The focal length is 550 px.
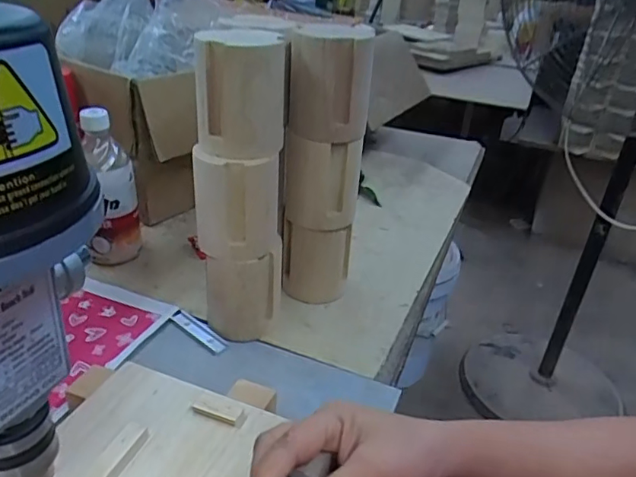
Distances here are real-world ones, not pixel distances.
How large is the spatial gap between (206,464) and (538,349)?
1436 mm

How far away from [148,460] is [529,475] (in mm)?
265

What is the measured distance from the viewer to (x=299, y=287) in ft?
2.09

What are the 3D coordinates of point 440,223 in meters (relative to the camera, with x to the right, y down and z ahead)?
(0.190, -0.023, 0.844)

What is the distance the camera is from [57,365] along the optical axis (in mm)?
225

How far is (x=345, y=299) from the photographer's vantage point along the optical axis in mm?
655

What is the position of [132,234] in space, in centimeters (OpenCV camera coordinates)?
(-22.9, -0.5, 67.4)

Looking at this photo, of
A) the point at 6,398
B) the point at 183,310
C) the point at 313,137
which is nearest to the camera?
the point at 6,398

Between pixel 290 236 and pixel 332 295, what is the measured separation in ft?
0.32

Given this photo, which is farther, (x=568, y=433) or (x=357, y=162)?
(x=357, y=162)

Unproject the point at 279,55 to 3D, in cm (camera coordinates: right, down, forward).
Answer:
(-3.3, -15.8, 47.0)

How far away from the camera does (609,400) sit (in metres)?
1.51

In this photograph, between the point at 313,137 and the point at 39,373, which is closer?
the point at 39,373

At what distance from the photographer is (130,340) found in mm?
564

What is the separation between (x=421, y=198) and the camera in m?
0.91

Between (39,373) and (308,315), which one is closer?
(39,373)

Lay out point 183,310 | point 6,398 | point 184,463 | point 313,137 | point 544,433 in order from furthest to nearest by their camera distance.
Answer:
point 183,310 > point 313,137 > point 184,463 > point 544,433 > point 6,398

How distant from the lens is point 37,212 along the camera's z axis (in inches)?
6.45

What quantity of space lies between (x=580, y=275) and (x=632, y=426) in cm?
106.3

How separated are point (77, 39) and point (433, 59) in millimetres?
1344

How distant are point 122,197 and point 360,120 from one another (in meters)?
0.30

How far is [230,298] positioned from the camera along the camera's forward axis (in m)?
0.54

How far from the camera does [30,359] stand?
21.0 cm
